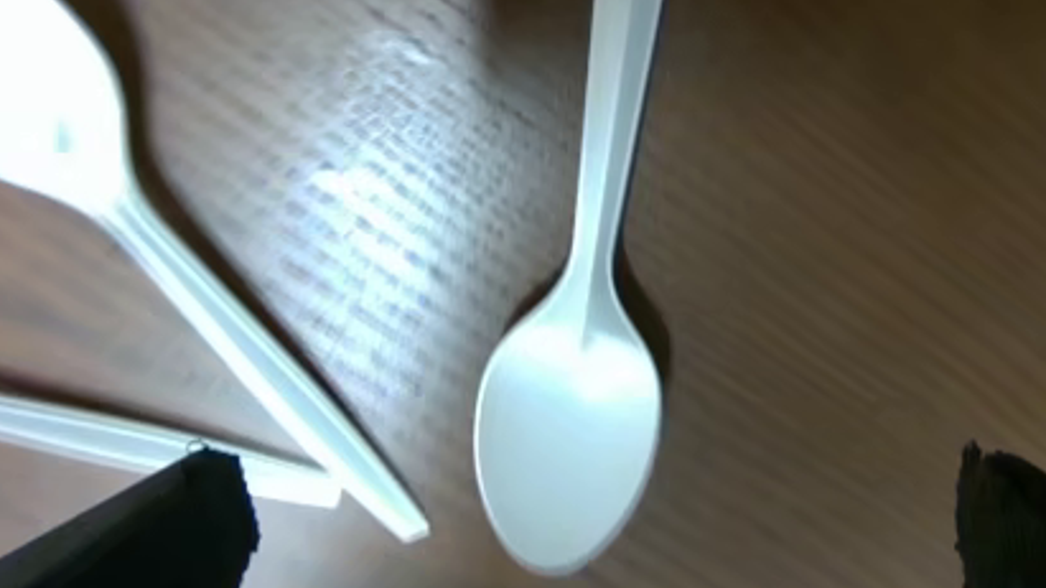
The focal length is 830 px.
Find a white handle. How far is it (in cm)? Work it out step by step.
Location: (301, 408)
Opposite edges: (120, 207), (418, 538)
Size in pixels = sqrt((418 - 120)^2 + (538 - 207)^2) = 445 px
Actual size: about 10.1 cm
Distance from the camera = focal length * actual size / size in pixels = 830 * 10.1 / 445 = 18.8 cm
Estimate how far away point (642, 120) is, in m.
0.152
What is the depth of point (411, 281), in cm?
16.7
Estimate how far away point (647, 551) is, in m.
0.199
